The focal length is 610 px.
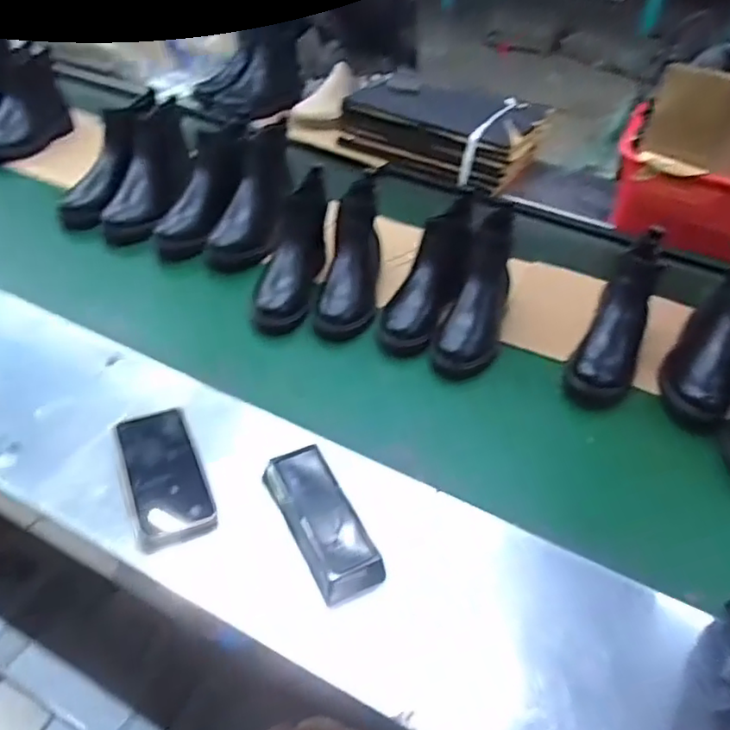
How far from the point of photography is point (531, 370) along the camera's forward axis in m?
0.83

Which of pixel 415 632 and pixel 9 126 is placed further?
pixel 9 126

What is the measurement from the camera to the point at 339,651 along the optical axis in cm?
55.8

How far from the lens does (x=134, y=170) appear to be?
1.06m

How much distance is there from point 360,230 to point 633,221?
0.53m

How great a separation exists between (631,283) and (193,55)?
1306 millimetres

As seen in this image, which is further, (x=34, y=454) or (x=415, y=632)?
(x=34, y=454)

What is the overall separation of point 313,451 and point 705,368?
0.53 metres

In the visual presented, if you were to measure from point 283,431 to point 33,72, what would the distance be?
1.15 meters

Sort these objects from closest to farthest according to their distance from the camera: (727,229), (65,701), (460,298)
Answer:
1. (460,298)
2. (727,229)
3. (65,701)

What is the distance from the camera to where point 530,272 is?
1062 mm

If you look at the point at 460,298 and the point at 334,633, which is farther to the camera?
the point at 460,298

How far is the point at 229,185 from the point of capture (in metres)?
1.02

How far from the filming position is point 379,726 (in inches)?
19.00

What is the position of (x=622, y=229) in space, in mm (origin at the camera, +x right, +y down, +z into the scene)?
(476, -250, 1119)

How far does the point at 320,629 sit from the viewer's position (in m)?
0.57

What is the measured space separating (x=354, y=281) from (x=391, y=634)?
0.52 metres

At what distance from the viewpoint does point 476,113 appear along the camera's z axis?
52.88 inches

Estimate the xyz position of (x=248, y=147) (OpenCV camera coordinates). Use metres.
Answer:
(-0.194, -0.361, 1.004)

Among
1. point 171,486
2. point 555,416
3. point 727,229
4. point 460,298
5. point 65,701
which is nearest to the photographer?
point 171,486

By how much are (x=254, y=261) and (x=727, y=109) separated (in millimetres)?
733

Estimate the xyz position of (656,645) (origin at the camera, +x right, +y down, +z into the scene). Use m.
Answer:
(0.271, 0.262, 0.564)

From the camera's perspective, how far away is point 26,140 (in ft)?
4.30
